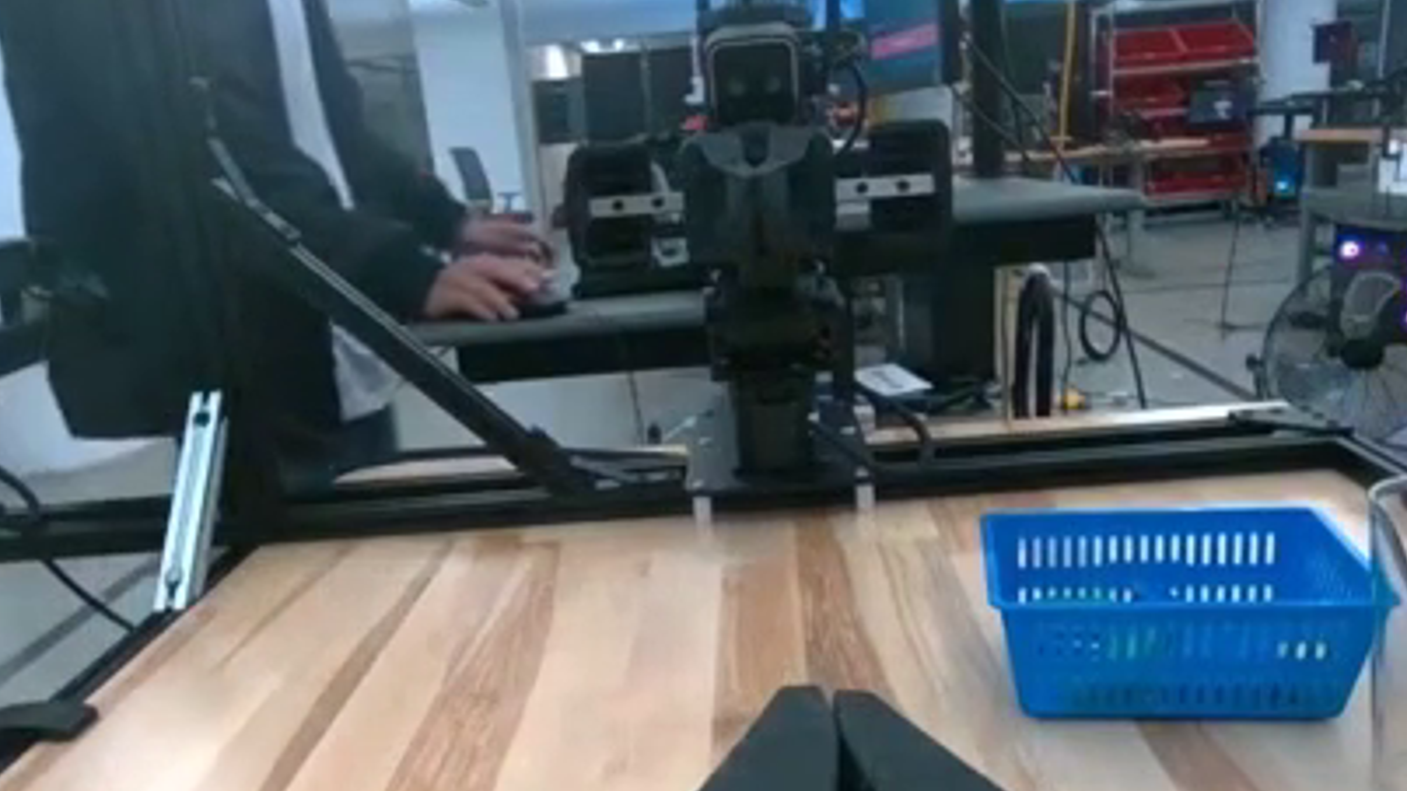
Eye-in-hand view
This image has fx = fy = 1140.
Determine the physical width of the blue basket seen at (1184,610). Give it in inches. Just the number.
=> 5
